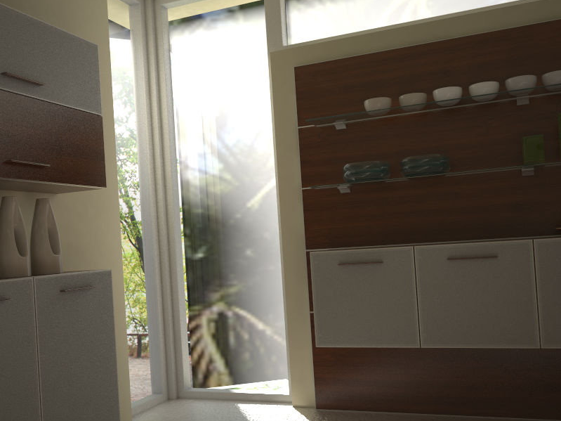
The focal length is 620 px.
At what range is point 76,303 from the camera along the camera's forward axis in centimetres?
306

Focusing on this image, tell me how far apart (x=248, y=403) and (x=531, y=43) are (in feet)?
9.54

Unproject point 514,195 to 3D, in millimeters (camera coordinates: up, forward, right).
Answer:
(88, 3627, 1350)

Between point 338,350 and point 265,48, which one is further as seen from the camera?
point 265,48

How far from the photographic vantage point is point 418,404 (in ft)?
12.4

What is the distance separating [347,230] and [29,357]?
2.05 meters

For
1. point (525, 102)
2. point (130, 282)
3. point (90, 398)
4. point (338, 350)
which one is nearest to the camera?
point (90, 398)

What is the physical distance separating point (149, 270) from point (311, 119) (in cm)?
159

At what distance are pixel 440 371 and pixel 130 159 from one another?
251 cm

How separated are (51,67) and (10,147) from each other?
518mm

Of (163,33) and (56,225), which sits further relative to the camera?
(163,33)

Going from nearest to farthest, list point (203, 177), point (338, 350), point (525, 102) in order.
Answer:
point (525, 102), point (338, 350), point (203, 177)

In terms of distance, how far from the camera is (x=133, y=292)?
429 cm

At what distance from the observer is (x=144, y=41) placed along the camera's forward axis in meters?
4.66

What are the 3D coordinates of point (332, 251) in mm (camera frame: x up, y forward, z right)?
(-244, 3661, 305)

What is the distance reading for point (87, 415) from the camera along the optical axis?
3066 millimetres

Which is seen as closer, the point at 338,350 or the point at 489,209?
the point at 489,209

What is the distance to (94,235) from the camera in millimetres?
3770

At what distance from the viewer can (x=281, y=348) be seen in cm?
430

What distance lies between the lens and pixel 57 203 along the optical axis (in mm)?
3498

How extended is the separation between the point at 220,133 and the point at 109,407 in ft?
6.90

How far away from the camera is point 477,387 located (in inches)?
144

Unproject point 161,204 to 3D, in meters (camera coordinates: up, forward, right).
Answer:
(0.05, 4.61, -0.88)
